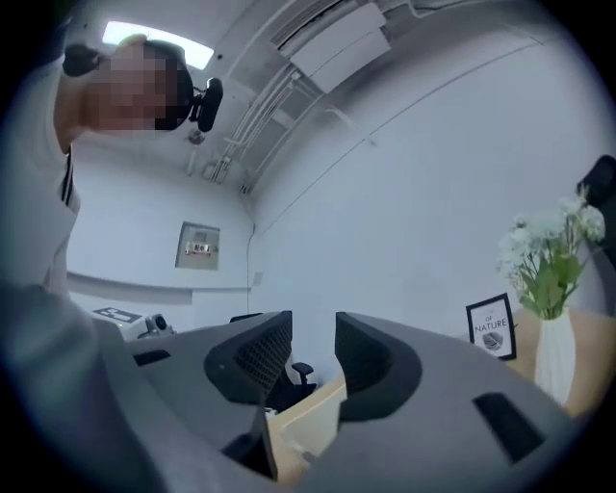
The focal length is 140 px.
Q: Depth to the point at (298, 339), please. Report lengths in metres. Roughly is fine.
A: Depth: 1.04 m.
Q: Work out which of the point at (193, 316) and the point at (372, 142) is closer to the camera.
A: The closer one is the point at (372, 142).
Q: Say whether the point at (301, 179) sits closer to the lens than the point at (375, 273) does.
A: no
Q: Checking: how far is the point at (312, 198) from my camera right now? Report lengths in metres. Roughly is fine.
A: Depth: 1.15 m.
